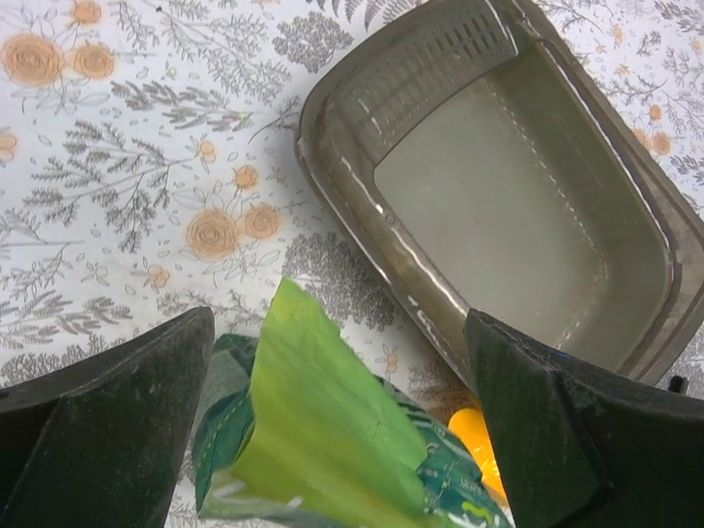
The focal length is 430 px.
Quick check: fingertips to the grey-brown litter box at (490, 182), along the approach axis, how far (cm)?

26.2 centimetres.

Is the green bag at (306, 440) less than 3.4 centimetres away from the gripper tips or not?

No.

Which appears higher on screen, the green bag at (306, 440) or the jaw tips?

The jaw tips.

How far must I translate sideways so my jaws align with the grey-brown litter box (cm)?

14.7 centimetres to the right.

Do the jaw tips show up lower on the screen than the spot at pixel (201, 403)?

No.

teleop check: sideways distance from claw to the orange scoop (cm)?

10.4 centimetres to the right.

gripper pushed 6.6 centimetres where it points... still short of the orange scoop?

No.

